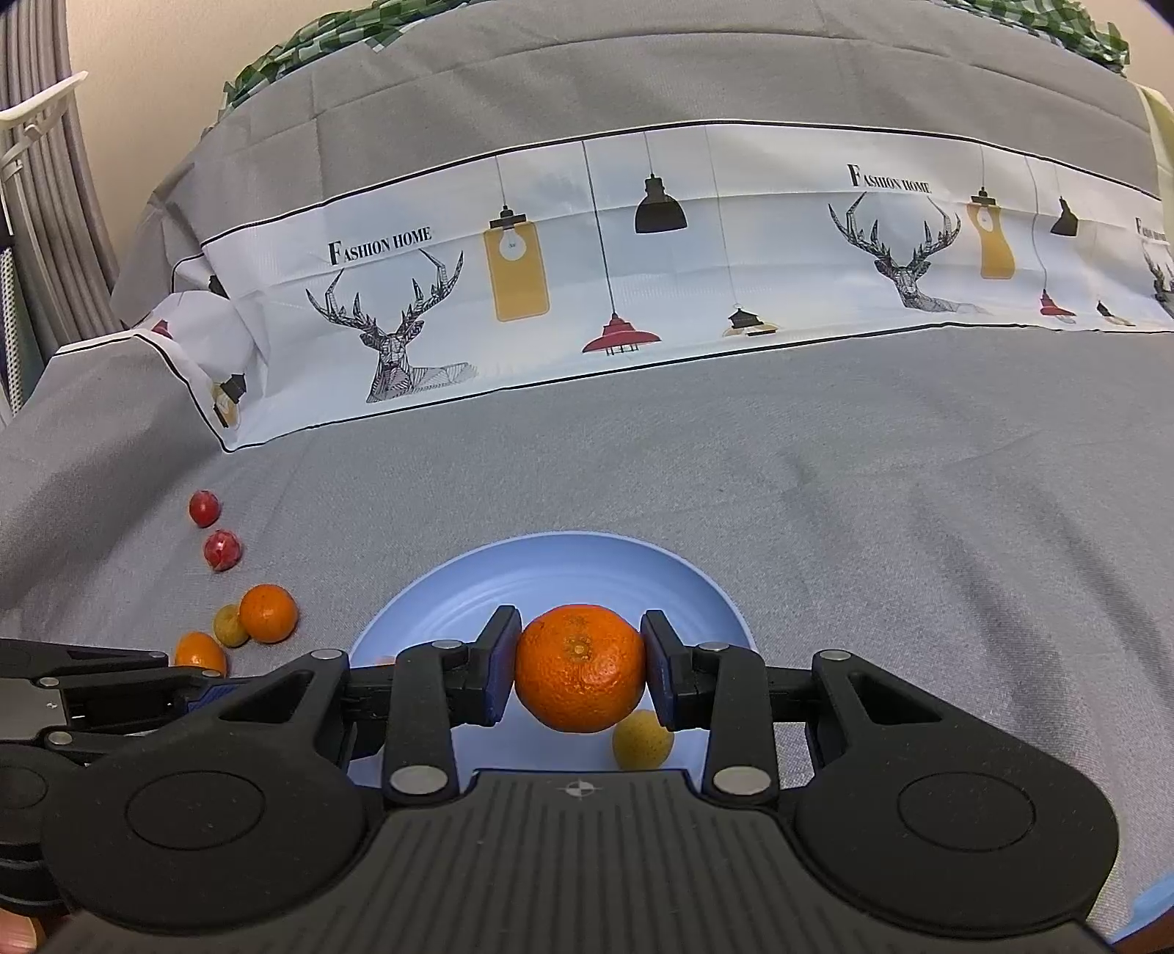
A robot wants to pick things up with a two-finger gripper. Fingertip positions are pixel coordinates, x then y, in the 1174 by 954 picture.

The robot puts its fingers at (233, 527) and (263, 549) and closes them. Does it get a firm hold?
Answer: No

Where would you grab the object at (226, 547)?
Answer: [[203, 567], [248, 545]]

